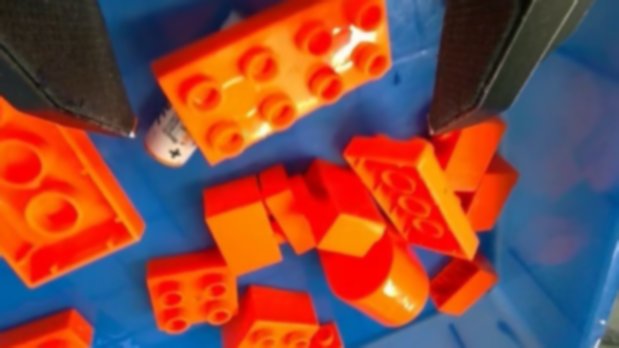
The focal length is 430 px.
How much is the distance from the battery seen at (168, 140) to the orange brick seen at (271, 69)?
3.6 cm
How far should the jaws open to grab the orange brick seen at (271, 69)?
3.1 cm
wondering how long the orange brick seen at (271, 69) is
6.0 cm
